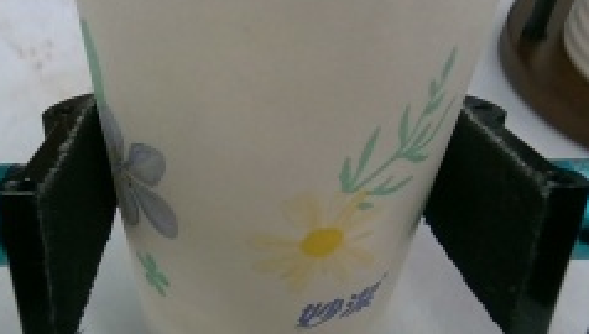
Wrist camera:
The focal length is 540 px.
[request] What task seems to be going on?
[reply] The gripper is grasping a cup, perhaps to pick it up or move it.
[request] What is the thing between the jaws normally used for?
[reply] It is used for holding drinks.
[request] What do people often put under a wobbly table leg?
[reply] Folded paper or cardboard
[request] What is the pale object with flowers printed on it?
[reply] A paper cup
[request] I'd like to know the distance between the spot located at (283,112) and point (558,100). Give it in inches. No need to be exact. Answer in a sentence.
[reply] Between the spot located at (283,112) and point (558,100), the distance is 6 inches.
